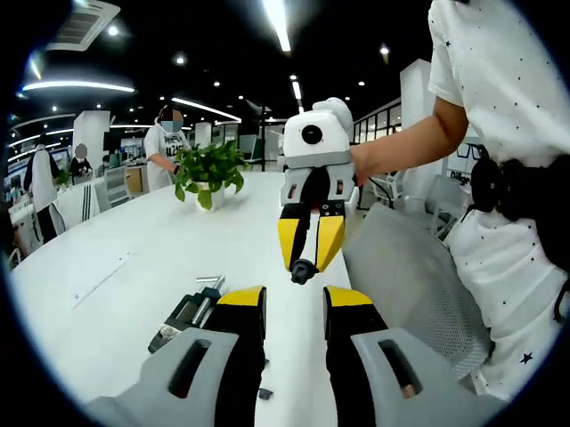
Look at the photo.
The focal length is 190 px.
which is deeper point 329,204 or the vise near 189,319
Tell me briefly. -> The vise near 189,319 is further.
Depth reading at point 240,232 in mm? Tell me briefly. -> Maybe 602 mm.
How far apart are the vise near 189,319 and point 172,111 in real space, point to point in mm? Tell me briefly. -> Around 1705 mm, point to point.
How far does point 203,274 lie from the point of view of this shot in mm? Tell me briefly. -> Estimated at 379 mm.
